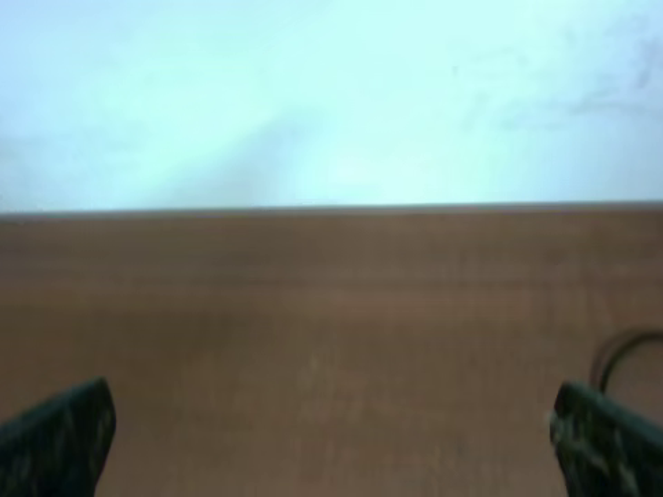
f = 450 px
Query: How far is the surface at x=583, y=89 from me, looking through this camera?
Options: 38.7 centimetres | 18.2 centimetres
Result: 38.7 centimetres
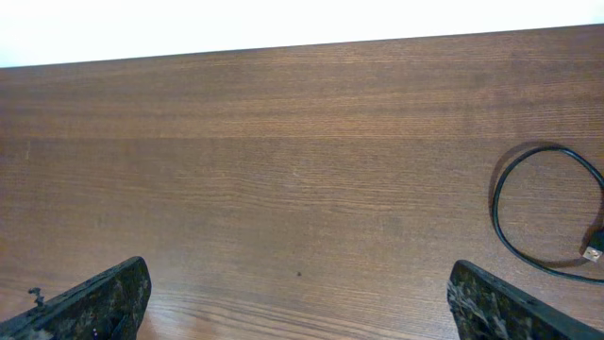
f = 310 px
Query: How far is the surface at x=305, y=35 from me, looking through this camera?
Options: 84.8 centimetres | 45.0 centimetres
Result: 45.0 centimetres
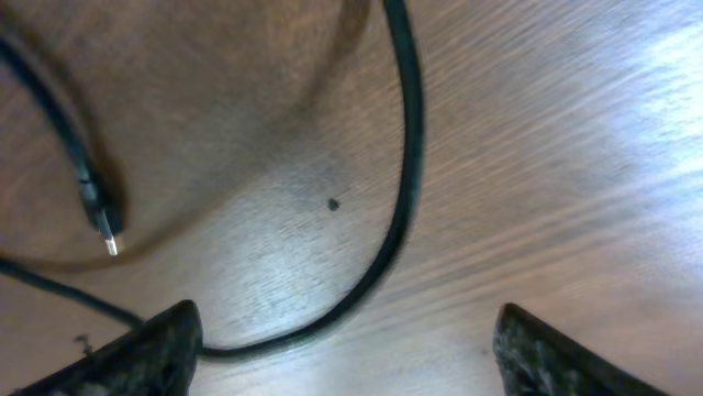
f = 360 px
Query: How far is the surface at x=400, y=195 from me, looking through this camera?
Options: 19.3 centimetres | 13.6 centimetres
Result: 13.6 centimetres
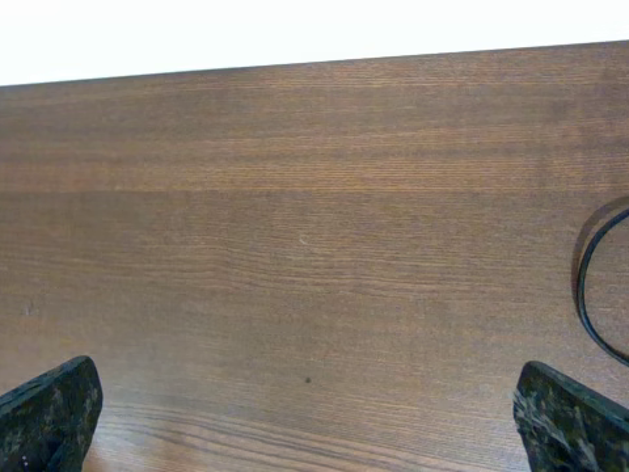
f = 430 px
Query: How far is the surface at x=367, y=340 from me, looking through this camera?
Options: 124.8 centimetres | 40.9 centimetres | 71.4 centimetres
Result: 40.9 centimetres
